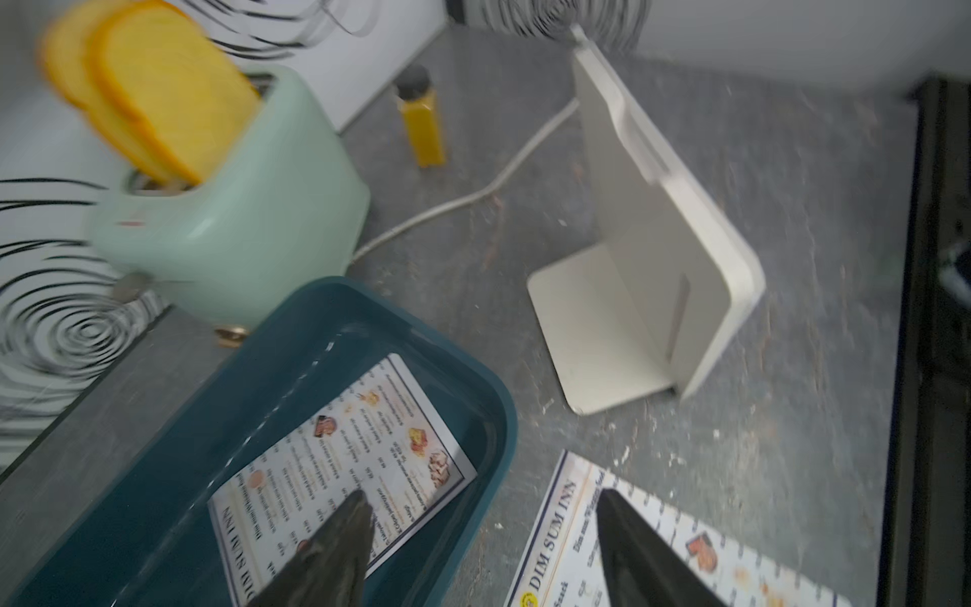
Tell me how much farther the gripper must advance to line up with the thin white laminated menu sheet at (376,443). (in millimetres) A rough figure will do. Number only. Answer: 163
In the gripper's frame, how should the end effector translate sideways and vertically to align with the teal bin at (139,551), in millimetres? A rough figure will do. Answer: 281 to the left / 204 down
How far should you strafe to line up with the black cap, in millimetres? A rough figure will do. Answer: 79 to the left
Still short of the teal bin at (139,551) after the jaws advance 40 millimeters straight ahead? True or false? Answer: true
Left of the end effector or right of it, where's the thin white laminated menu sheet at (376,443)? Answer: left
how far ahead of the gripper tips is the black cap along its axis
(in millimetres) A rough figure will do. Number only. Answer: 392
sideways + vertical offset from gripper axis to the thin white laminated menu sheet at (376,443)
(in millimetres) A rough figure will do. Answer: 98 to the left / 158 down
